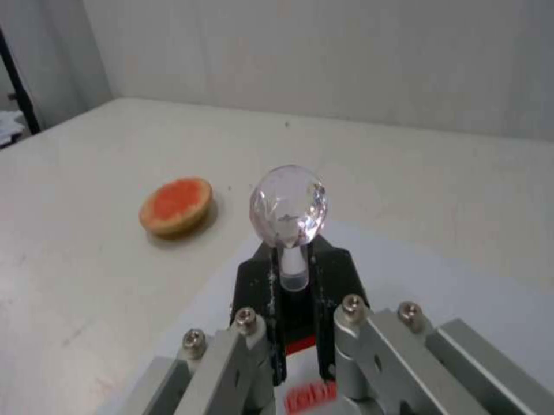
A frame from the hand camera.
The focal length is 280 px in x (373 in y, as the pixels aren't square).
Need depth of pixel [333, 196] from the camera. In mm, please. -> Roughly 262 mm.
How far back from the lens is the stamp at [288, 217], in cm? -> Depth: 11 cm.
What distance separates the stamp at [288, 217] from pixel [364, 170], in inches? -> That's roughly 8 in.
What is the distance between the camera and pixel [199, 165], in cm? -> I'd estimate 34 cm.
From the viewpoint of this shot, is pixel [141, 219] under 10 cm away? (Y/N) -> N
